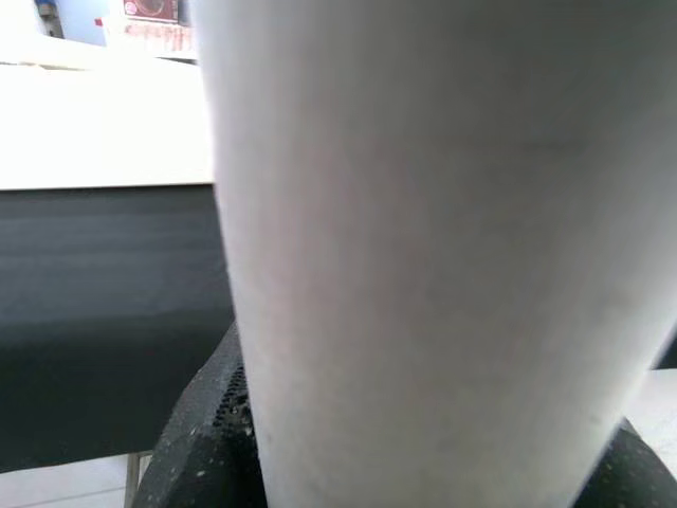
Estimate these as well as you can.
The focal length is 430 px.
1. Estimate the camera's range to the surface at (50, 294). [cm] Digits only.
22.5
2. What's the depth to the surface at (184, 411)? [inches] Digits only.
2.6
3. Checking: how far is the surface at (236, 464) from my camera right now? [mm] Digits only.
62
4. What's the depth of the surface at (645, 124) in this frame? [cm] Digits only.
4.6
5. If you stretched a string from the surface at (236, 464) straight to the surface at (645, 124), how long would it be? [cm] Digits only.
6.7
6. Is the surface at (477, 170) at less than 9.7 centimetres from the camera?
Yep.
